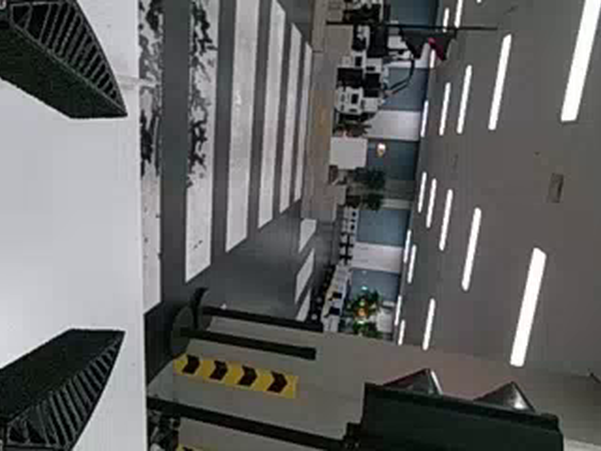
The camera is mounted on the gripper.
range to the spot at pixel <305, 275>:
8.16 m.
the spot at pixel <237, 29> vs the spot at pixel <235, 279> closest:
The spot at pixel <237, 29>.
3D dist the spot at pixel <412, 371> to the spot at pixel <459, 326>:
4.10 m.
distance from camera to the spot at pixel <459, 326>:
6.44 m.
